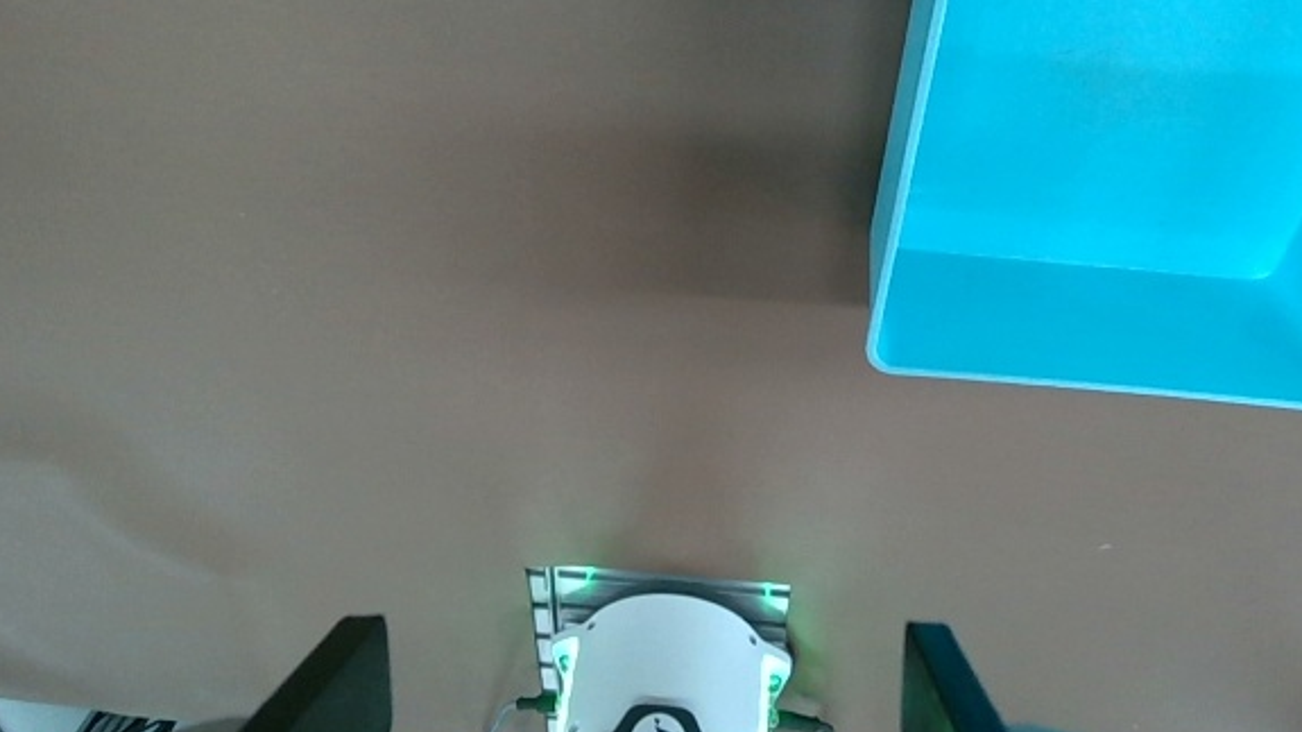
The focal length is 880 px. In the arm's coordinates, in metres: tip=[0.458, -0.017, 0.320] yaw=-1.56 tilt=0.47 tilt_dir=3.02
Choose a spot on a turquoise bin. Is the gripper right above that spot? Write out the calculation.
Turquoise bin: pixel (1155, 186)
Going straight down, the gripper lands at: (725, 89)
Gap right in the picture ~ 0.221 m
Gap up in the picture ~ -0.046 m
Picture right, in the arm's axes = (cos(yaw), sin(yaw)) = (cos(-1.56), sin(-1.56)) = (0.011, -1.000)
Picture up, in the arm's axes = (-sin(yaw), cos(yaw)) = (1.000, 0.011)
Move = gap right * picture right + gap up * picture up = 0.221 * (0.011, -1.000) + (-0.046) * (1.000, 0.011) = (-0.044, -0.222) m
Goal = tip + move = (0.458, -0.017) + (-0.044, -0.222) = (0.414, -0.239) m
Distance to move = sqrt((-0.044)**2 + (-0.222)**2) = 0.226 m
Lined up (within 0.02 m)? 0.226 >= 0.02, so no
